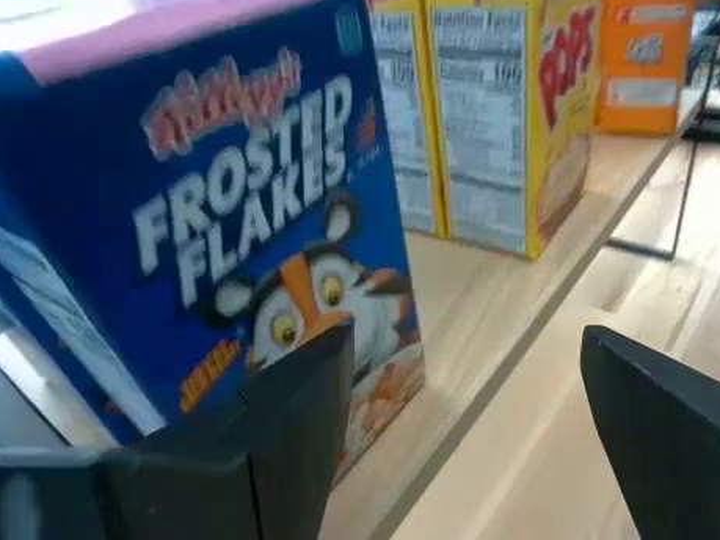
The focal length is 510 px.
Measured from the fingertips, the orange box at (647, 22) is twenty-four centimetres away.
Relative to my fingers, the blue cereal box at (162, 168) is on my left.
The fingertips would draw level with the yellow cereal box at (510, 21) after a forward move of nine centimetres.
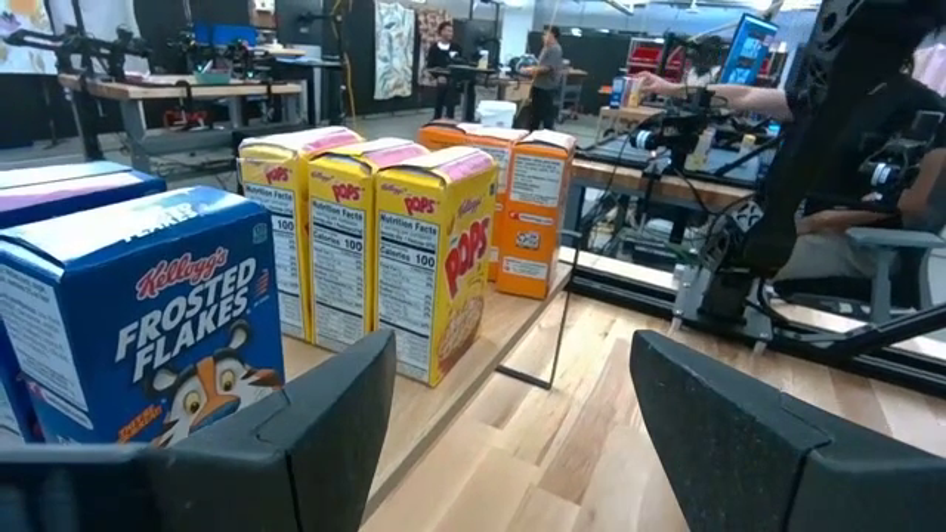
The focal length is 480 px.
Measured from the fingertips, the blue cereal box at (139, 302) is twelve centimetres away.
Relative to my fingers, the orange box at (543, 152) is on my right.
The fingertips would draw level with the end yellow box at (274, 155) after a forward move of eighteen centimetres.
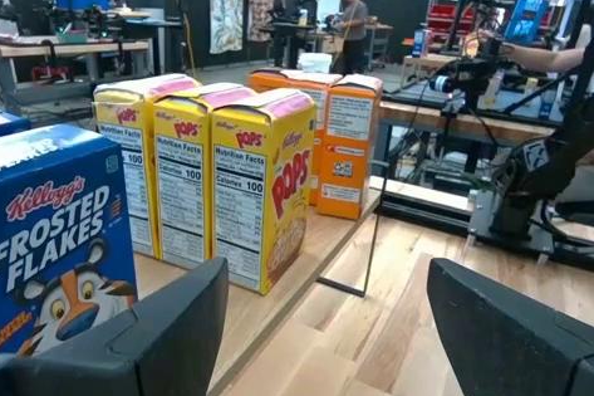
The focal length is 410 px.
Measured from the fingertips, the end yellow box at (124, 98) is twenty-one centimetres away.
Relative to my fingers, the blue cereal box at (10, 220) is on my left.
The fingertips would draw level with the orange box at (353, 96) after a forward move of twenty-six centimetres.
